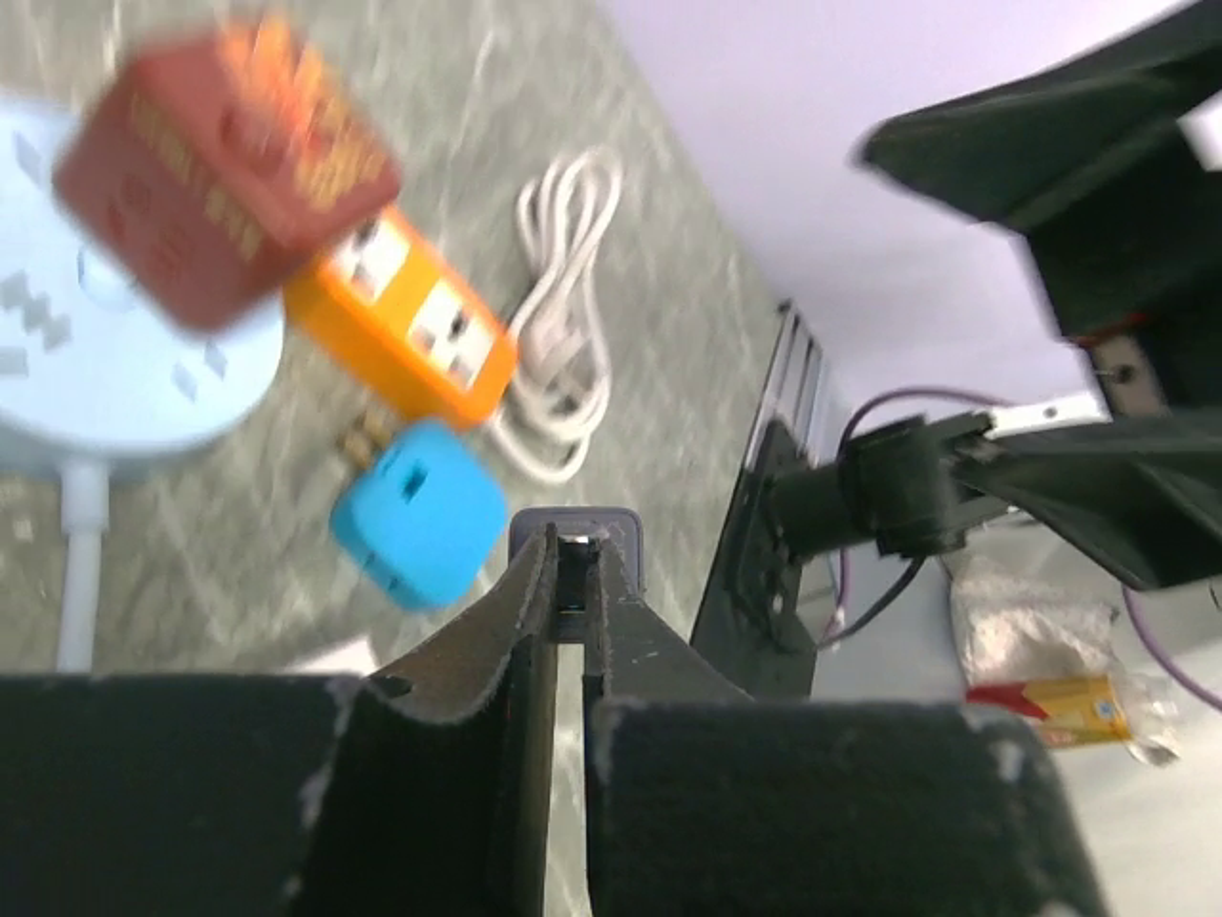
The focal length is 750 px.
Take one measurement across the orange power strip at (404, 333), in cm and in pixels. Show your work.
Actual size ≈ 6.0 cm
Endpoints: (359, 379), (461, 277)
Size in pixels = √((461 - 359)² + (379 - 277)²) = 144 px
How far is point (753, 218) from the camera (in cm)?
70.8
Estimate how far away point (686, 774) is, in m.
0.032
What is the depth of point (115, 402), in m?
0.192
